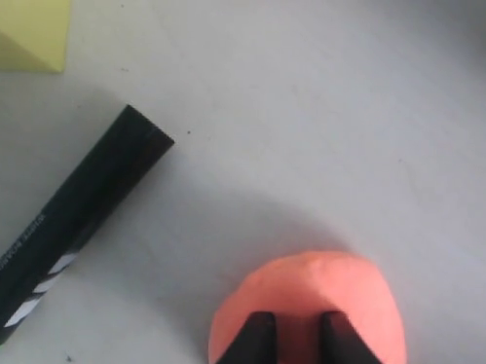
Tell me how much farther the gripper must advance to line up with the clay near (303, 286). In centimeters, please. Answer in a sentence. Depth-wise, along the approach, the clay near (303, 286) lies in front of the fingers by 0.6 cm.
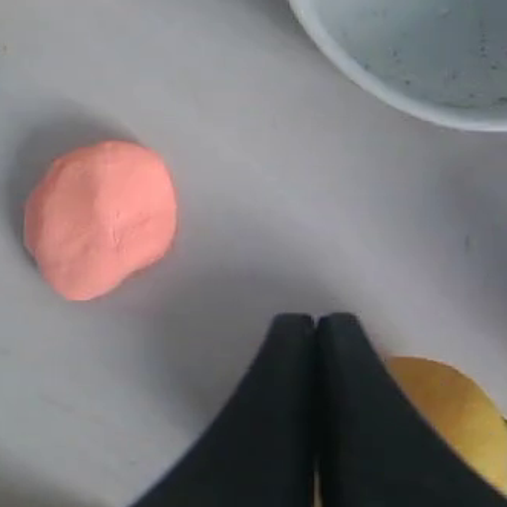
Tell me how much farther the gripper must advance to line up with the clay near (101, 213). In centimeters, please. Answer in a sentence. Depth-wise, along the approach, the clay near (101, 213) lies in front of the fingers by 11.7 cm.
